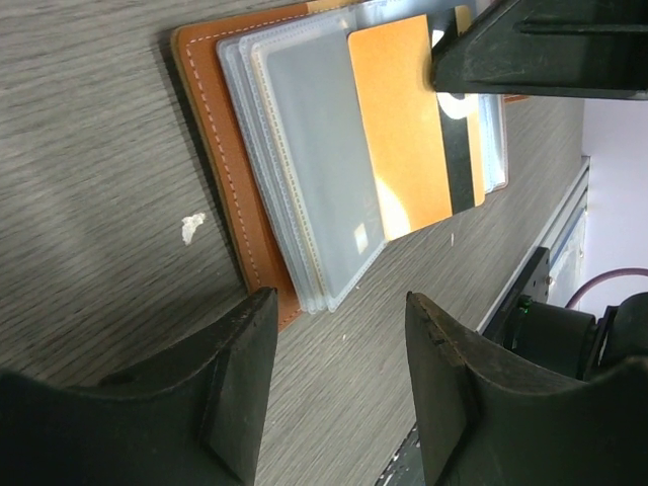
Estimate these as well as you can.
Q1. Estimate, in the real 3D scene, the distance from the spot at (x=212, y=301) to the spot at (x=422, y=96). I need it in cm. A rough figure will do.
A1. 11 centimeters

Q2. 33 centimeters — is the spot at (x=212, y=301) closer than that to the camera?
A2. Yes

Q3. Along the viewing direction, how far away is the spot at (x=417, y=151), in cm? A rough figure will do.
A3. 18 centimeters

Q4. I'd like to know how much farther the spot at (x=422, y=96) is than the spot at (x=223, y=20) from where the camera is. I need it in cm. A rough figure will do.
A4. 5 centimeters

